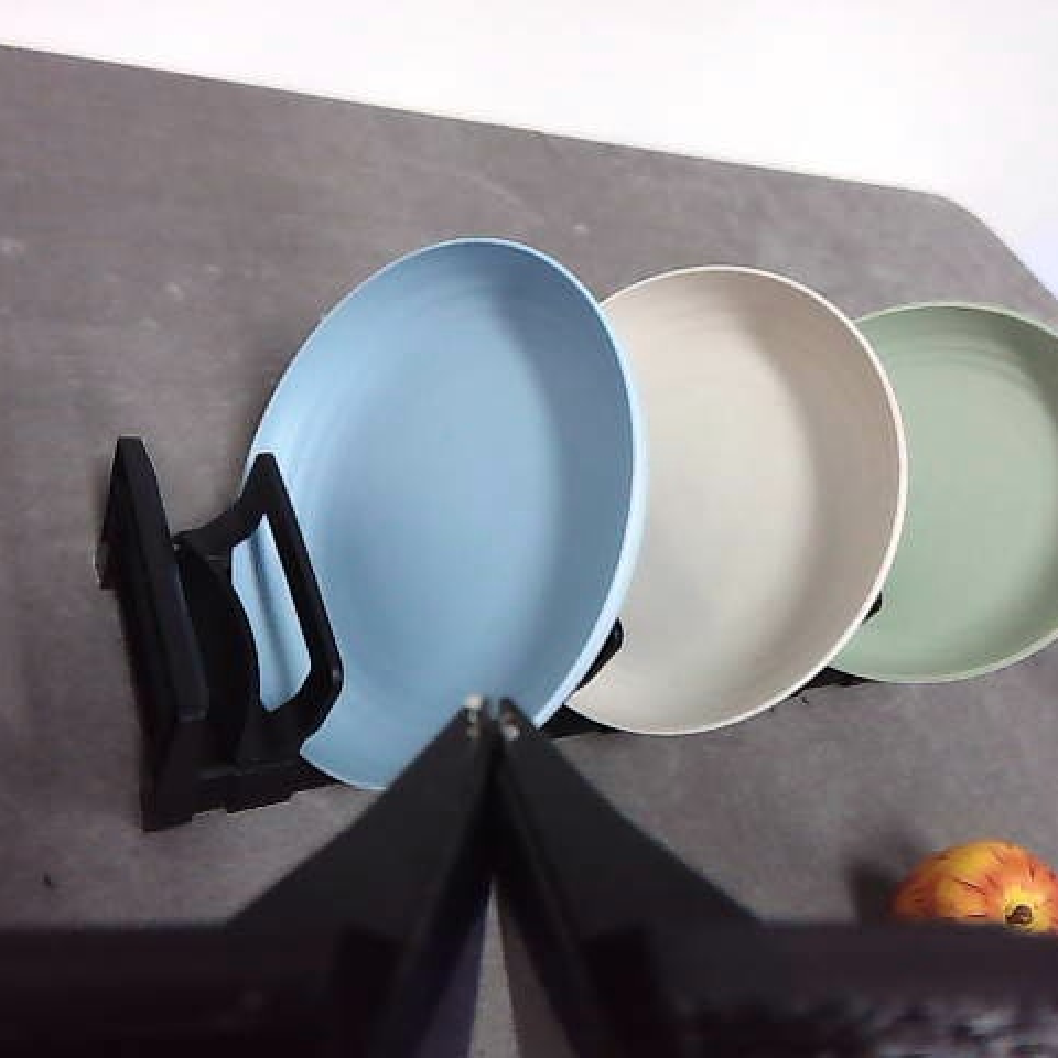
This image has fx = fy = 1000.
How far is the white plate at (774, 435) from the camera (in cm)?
40.5
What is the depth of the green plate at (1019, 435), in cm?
50.7
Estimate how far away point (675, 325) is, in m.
0.445
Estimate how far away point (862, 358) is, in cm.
37.6
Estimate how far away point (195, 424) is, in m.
0.483
